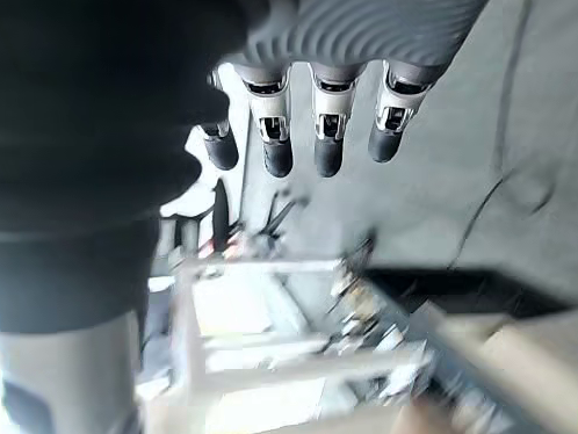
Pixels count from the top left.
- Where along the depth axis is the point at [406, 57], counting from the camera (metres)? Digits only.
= 0.089
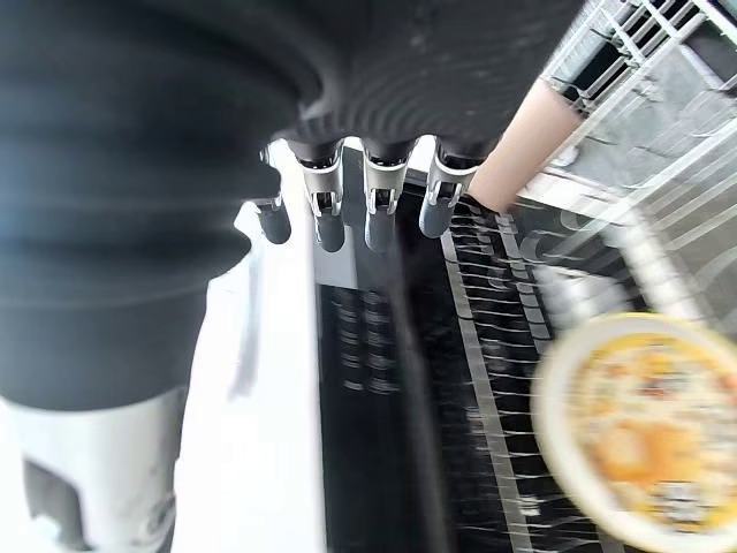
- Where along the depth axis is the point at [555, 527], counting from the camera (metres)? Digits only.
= 0.332
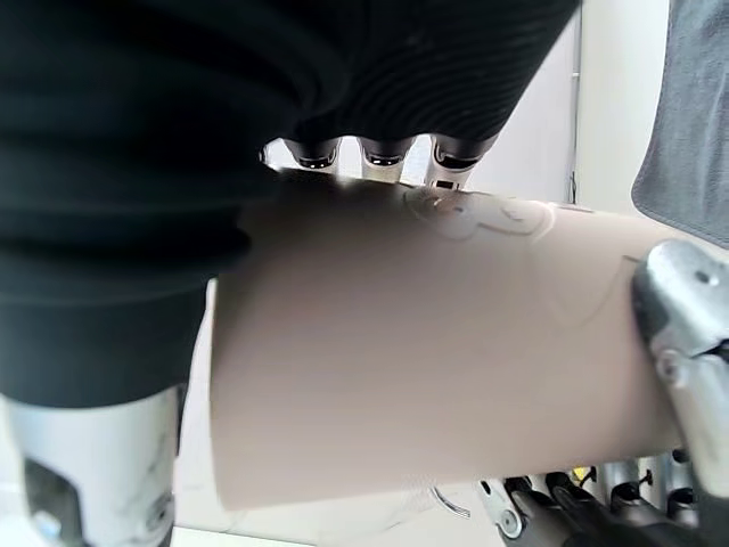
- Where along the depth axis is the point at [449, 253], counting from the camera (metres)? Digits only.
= 0.089
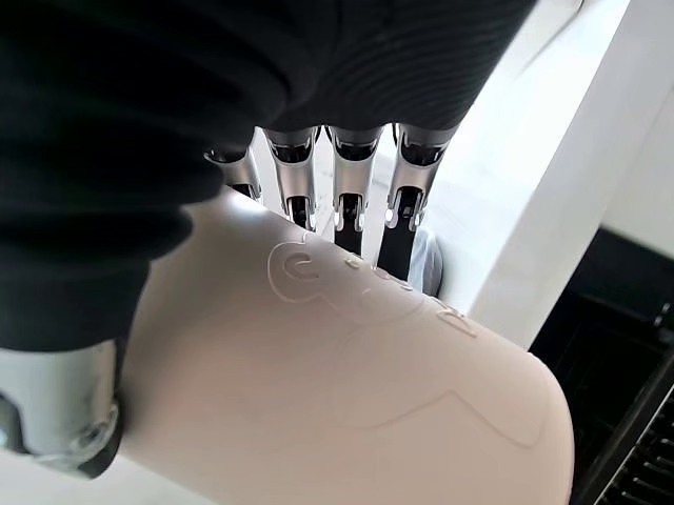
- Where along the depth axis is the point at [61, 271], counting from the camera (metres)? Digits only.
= 0.046
